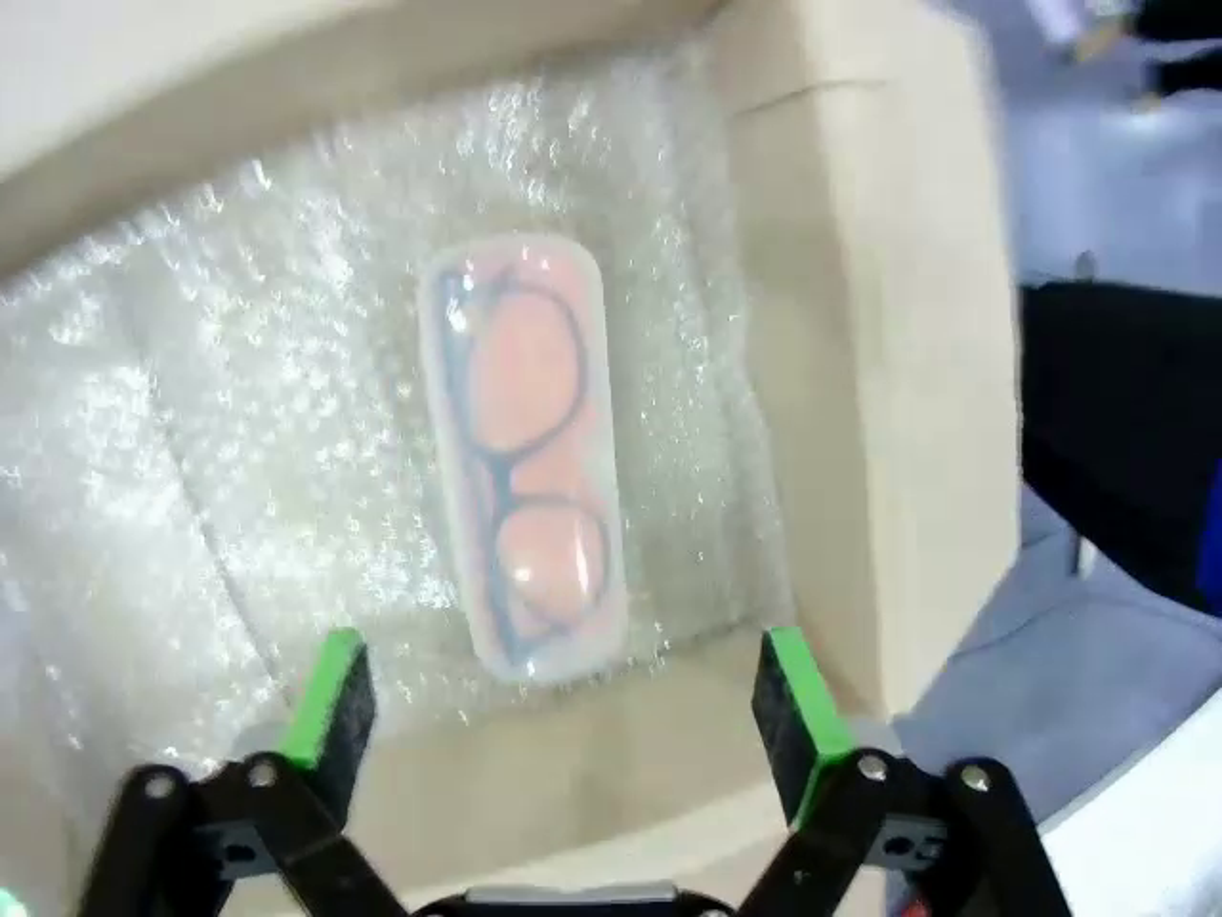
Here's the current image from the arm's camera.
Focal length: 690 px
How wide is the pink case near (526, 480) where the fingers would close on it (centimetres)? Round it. About 6 centimetres.
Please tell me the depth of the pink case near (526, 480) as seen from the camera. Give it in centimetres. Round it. About 23 centimetres.
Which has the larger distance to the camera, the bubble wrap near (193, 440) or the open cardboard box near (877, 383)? The bubble wrap.
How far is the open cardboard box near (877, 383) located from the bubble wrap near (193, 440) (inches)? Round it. About 9 inches.
